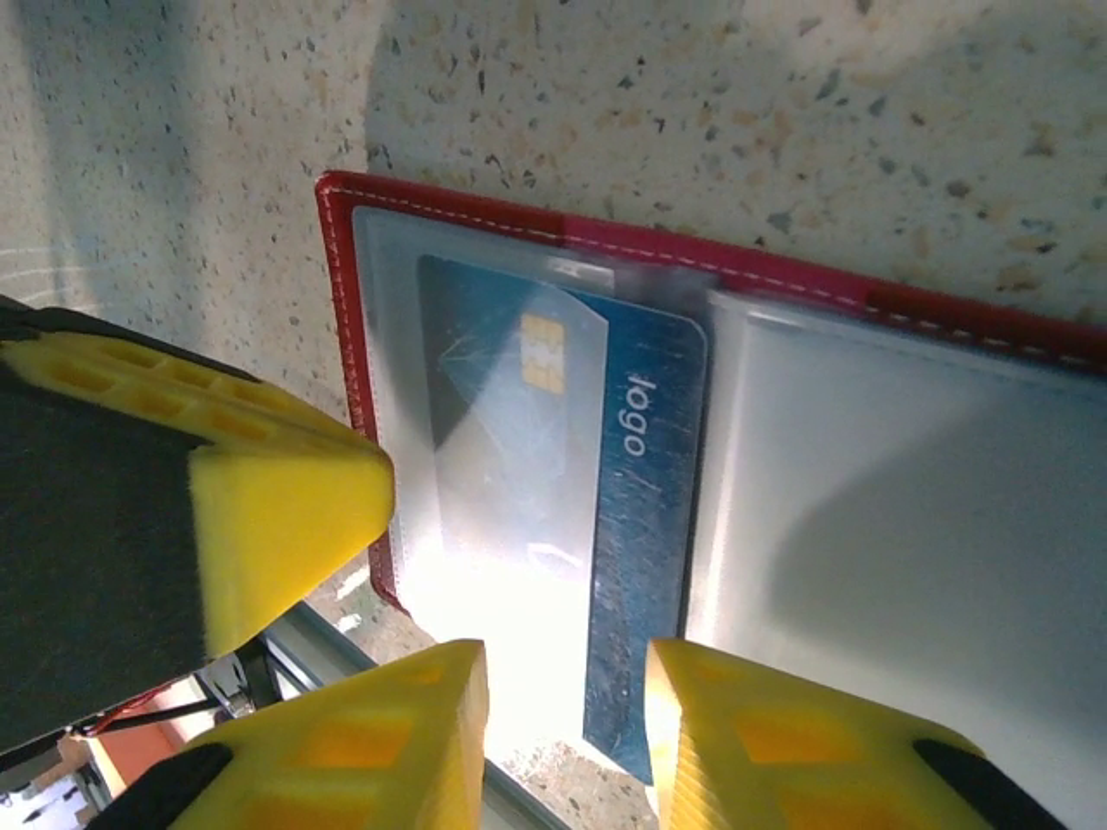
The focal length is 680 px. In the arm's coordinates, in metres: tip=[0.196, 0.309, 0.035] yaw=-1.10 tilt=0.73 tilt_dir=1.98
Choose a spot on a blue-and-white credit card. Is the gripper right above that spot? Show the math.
Blue-and-white credit card: at (597, 450)
Going straight down, the gripper lands at: (658, 594)
Gap right in the picture ≈ -0.011 m
Gap up in the picture ≈ 0.022 m
Picture right, in the arm's axes = (cos(yaw), sin(yaw)) = (cos(-1.10), sin(-1.10)) = (0.454, -0.891)
Picture up, in the arm's axes = (-sin(yaw), cos(yaw)) = (0.891, 0.454)
Move = gap right × picture right + gap up × picture up = -0.011 × (0.454, -0.891) + 0.022 × (0.891, 0.454) = (0.015, 0.020) m
Goal = tip + move = (0.196, 0.309) + (0.015, 0.020) = (0.211, 0.329) m
Distance to move = √(0.015² + 0.020²) = 0.025 m
Lined up (within 0.02 m)? 0.025 ≥ 0.02, so no
